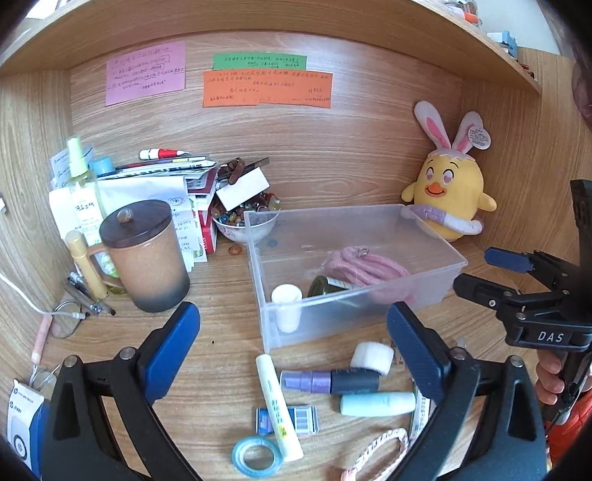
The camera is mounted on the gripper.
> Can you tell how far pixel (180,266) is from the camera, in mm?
The camera is 252 millimeters from pixel (180,266).
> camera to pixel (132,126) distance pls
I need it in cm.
28.1 centimeters, roughly.
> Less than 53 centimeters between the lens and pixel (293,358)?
Yes.
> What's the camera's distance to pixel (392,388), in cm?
Maybe 18.5 centimeters.
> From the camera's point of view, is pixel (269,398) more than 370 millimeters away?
No.
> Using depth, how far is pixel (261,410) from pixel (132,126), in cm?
About 42.7 centimeters.
